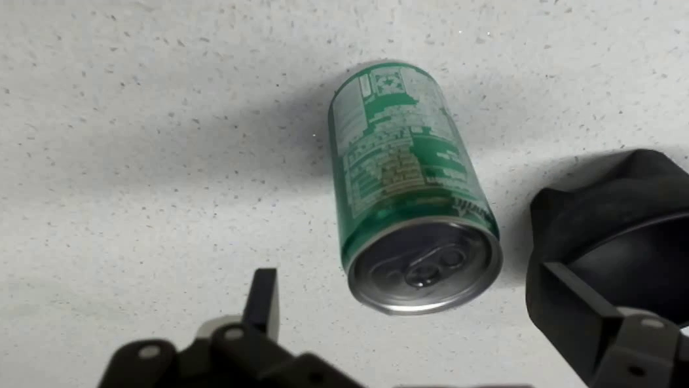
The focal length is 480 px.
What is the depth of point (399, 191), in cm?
15.9
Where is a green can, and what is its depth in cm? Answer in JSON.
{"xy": [414, 183], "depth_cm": 15.9}
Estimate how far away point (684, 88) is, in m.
0.23
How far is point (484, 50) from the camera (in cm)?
21.6
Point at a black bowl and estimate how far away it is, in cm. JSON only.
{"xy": [652, 242], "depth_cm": 27.2}
